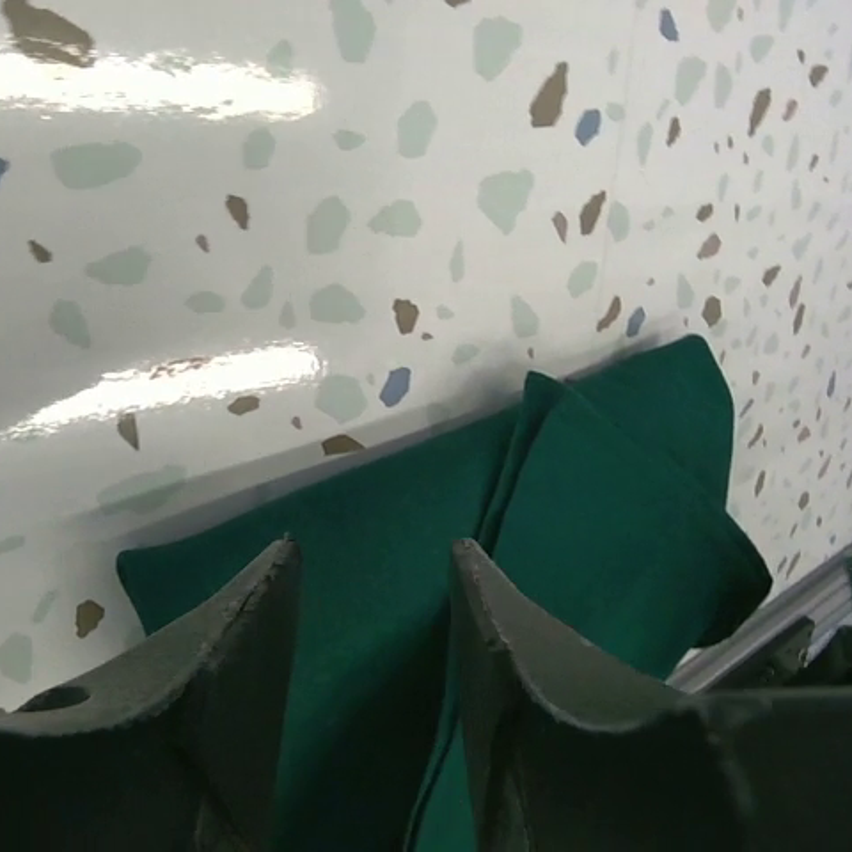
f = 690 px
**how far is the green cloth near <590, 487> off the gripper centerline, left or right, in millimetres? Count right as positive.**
82

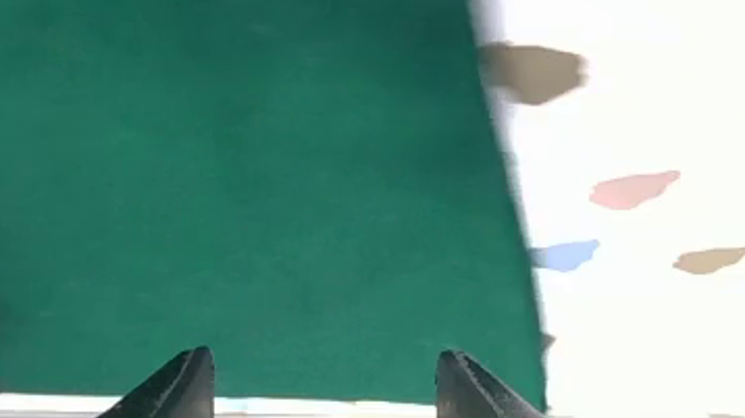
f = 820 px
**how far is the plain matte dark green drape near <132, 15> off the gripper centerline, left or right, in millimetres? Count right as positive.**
-36

